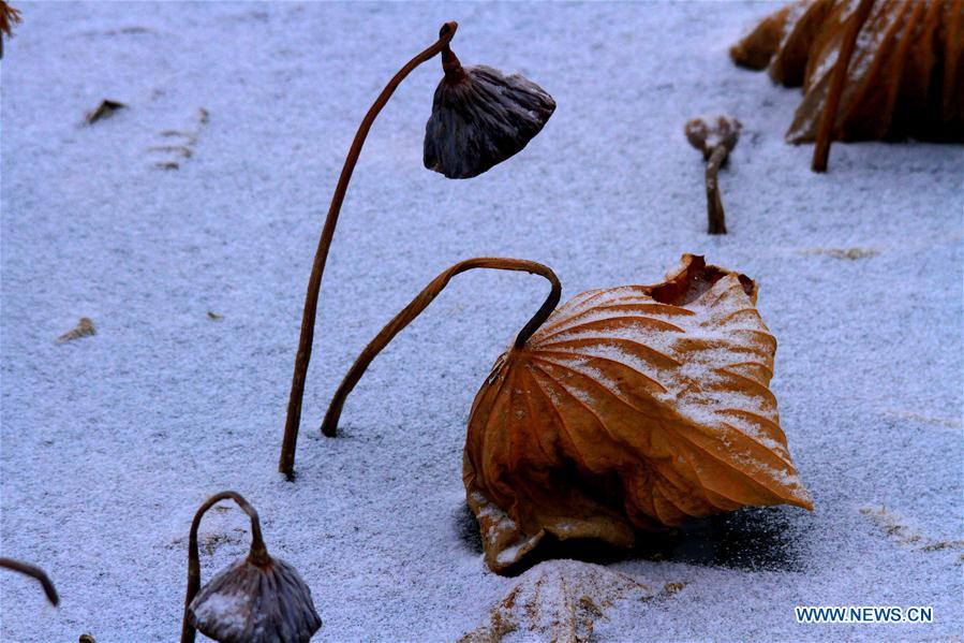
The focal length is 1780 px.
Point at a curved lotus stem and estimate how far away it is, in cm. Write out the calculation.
Pixel: (326, 247)
Edges: (278, 469), (451, 22)
Apparent span = sqrt((451 - 278)**2 + (469 - 22)**2) = 479 px
Real span ~ 33.8 cm
Distance = focal length * real span / apparent span = 1780 * 33.8 / 479 = 125.6 cm
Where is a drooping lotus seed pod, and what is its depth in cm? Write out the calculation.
Pixel: (480, 118)
Edges: (424, 157), (537, 85)
Apparent span = sqrt((537 - 424)**2 + (157 - 85)**2) = 134 px
Real span ~ 8.8 cm
Distance = focal length * real span / apparent span = 1780 * 8.8 / 134 = 116.9 cm
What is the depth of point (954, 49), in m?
1.662
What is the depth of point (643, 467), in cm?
118.9
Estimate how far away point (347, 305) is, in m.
1.515
